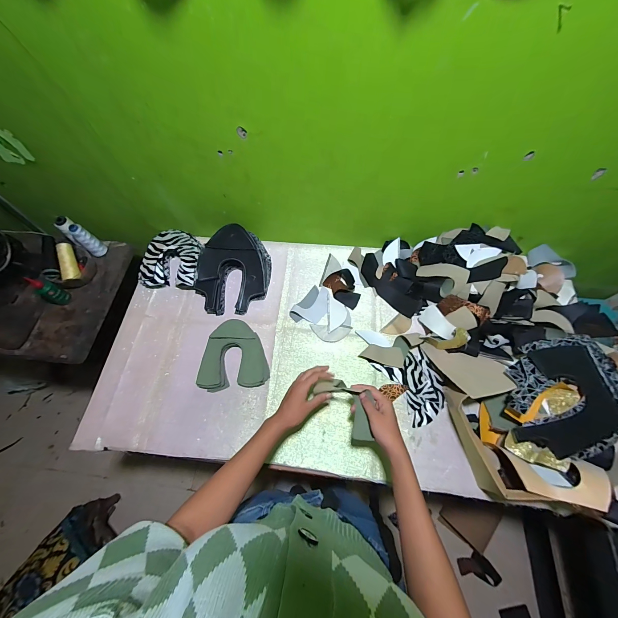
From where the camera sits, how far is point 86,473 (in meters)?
1.35

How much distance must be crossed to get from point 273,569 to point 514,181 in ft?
2.51

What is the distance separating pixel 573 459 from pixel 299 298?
65.3 cm

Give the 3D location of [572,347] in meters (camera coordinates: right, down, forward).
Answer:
(0.499, 0.073, 0.529)

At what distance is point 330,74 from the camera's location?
1.522 ft

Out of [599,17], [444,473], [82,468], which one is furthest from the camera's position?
[82,468]

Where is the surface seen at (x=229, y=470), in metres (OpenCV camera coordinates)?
(-0.125, 0.254, 0.438)

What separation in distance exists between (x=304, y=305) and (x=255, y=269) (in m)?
0.17

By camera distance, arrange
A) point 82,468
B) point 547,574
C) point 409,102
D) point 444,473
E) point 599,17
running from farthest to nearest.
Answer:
point 82,468 > point 547,574 > point 444,473 > point 409,102 > point 599,17

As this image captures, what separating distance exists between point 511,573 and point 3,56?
2104mm

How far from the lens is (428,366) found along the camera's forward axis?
683mm

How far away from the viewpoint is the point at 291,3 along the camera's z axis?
38.5 centimetres

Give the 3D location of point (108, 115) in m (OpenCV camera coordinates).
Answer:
(-0.424, -0.409, 0.589)

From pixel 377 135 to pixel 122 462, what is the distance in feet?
5.58

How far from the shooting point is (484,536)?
1090 millimetres

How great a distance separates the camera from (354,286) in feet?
2.55

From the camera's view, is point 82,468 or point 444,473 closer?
point 444,473

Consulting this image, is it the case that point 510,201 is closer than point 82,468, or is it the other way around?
point 510,201

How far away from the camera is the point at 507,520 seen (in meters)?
1.17

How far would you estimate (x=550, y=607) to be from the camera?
1.01 meters

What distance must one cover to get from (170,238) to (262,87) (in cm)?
48.7

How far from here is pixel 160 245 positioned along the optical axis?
0.79 meters

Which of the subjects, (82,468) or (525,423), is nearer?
(525,423)
